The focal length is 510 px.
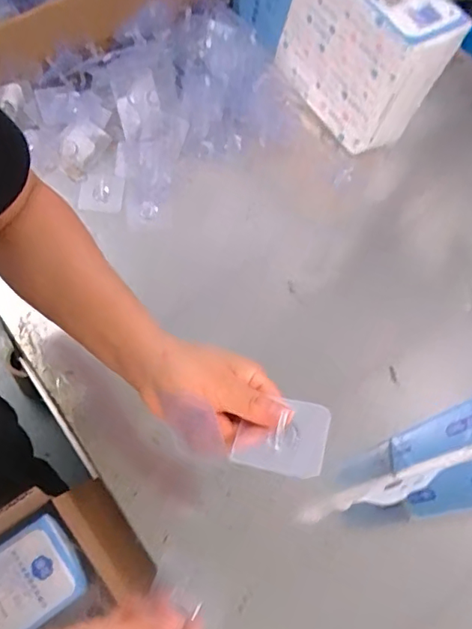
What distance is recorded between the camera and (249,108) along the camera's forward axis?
0.75 meters

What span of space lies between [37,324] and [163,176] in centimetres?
25.3

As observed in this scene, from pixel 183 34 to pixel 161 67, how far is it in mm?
50

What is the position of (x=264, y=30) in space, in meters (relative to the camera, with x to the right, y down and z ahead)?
(0.020, -0.388, 0.793)

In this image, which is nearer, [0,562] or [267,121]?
[0,562]

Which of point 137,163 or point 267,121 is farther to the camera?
point 267,121

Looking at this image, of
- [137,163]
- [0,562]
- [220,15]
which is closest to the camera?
[0,562]

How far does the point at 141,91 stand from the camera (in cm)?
68.4

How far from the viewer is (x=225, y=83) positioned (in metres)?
0.72

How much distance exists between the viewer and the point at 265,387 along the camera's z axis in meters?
0.37

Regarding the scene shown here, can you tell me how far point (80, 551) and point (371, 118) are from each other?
2.042 ft

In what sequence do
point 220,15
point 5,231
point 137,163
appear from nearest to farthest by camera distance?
point 5,231, point 137,163, point 220,15

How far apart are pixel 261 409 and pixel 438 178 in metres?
0.87

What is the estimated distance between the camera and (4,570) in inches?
17.77

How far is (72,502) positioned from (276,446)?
288mm

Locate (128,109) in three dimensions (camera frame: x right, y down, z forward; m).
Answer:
(-0.150, -0.258, 0.680)

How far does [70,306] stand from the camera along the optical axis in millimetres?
391

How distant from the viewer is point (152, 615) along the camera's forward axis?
1.129 feet

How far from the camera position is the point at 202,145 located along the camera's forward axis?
710mm

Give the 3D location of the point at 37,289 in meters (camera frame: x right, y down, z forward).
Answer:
(-0.167, -0.019, 0.400)

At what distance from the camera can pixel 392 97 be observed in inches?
27.00

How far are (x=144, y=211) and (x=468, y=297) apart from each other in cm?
66.6

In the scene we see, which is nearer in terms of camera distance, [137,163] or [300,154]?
[137,163]
